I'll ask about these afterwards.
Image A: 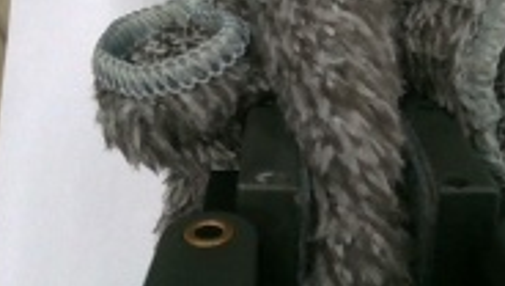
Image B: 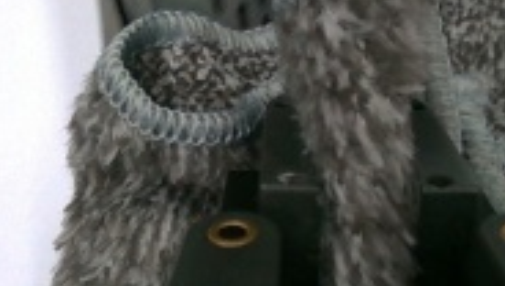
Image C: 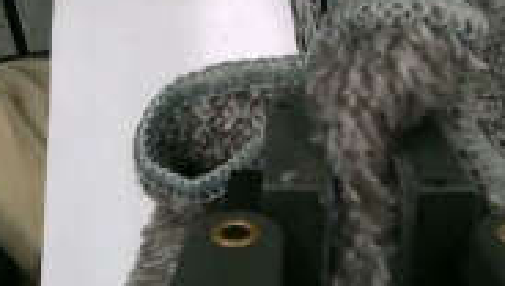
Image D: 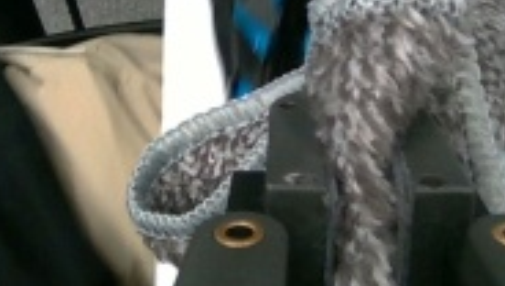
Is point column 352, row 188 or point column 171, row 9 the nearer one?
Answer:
point column 352, row 188
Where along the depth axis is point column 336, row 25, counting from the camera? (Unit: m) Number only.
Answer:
0.089
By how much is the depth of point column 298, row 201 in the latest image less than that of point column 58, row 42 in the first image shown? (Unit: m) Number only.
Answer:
0.092
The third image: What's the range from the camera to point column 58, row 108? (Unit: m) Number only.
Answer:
0.219
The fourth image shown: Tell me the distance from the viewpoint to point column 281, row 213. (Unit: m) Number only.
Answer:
0.076
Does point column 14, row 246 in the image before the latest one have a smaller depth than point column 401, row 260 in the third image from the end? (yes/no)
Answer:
no
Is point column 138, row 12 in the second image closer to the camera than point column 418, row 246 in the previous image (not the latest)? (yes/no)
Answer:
no
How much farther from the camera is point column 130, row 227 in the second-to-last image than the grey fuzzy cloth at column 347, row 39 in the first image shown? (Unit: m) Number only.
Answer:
0.113
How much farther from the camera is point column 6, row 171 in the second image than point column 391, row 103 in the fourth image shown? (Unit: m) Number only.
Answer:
0.064
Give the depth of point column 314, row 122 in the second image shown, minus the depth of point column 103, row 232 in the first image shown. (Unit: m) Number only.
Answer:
-0.067
